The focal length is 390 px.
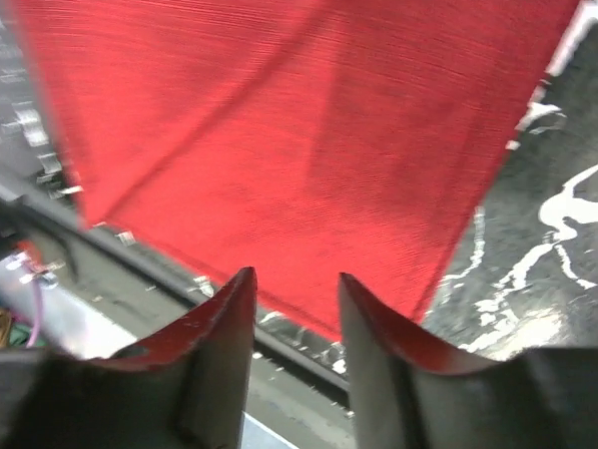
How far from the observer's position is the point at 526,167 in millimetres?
137

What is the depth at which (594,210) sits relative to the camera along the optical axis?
0.441 feet

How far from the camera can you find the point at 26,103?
0.906 ft

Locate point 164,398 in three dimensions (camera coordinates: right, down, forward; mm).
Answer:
(-18, 23, 51)

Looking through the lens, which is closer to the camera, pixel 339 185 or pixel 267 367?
pixel 339 185

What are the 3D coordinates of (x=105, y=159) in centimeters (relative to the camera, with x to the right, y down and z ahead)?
(-12.1, -4.0, 24.4)

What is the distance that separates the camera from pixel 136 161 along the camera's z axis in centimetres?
23.2

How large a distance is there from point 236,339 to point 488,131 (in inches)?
4.20

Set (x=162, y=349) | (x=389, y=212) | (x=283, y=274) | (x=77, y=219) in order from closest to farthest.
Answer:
(x=162, y=349), (x=389, y=212), (x=283, y=274), (x=77, y=219)

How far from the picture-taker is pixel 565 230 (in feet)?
0.468

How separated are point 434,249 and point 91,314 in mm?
443

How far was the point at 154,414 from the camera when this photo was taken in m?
0.052

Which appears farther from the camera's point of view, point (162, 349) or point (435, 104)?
point (435, 104)

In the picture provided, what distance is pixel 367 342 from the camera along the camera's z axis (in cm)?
8.5

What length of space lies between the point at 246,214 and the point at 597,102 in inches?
6.29

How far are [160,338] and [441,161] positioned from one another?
11.5 cm

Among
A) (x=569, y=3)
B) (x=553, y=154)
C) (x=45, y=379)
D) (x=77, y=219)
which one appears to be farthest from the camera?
(x=77, y=219)

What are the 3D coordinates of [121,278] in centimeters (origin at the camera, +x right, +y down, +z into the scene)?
(-16.4, 5.0, 36.0)

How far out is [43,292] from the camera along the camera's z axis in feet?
1.708

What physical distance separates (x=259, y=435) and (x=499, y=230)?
1.190 feet

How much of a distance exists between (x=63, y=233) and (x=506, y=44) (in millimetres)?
390

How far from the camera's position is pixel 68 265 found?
15.85 inches

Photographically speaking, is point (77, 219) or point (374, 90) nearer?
point (374, 90)
